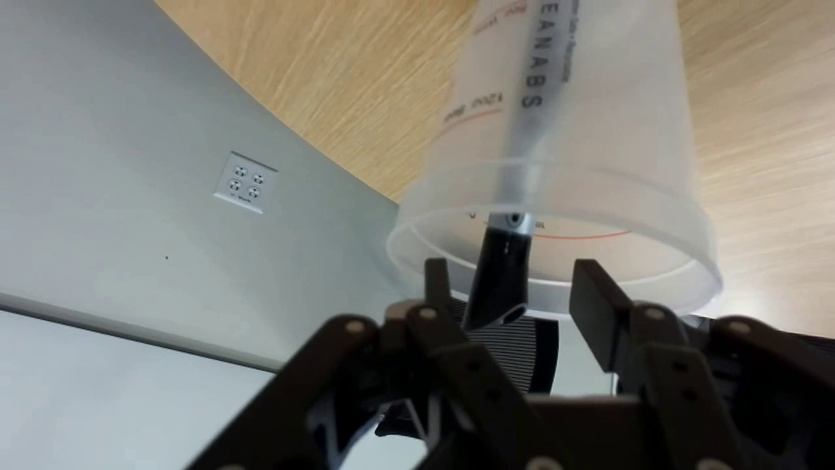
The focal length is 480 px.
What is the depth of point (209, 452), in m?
0.081
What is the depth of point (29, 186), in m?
0.944
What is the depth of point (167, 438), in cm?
98.4
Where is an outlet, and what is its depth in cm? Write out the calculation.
Location: (248, 177)
Edge pixels: (238, 204), (255, 161)
Apparent size = √((255 - 238)² + (204 - 161)²) = 46 px
Actual size ≈ 11.8 cm
Depth = focal length × actual size / apparent size = 480 × 11.8 / 46 = 123.1 cm
